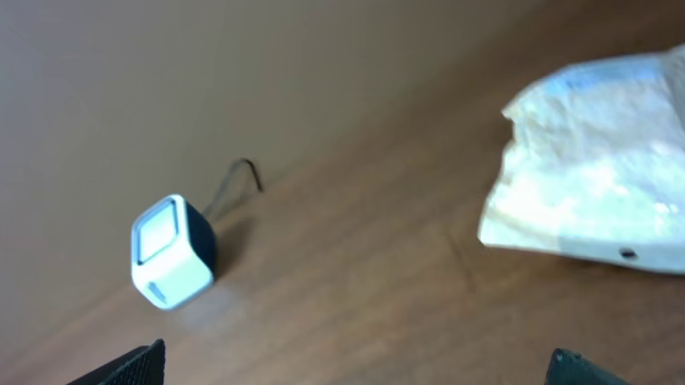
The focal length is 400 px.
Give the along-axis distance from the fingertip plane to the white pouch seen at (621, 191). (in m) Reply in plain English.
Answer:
About 0.141 metres, forward only.
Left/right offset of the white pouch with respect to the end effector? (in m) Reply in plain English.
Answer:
It comes to 0.152 metres right.
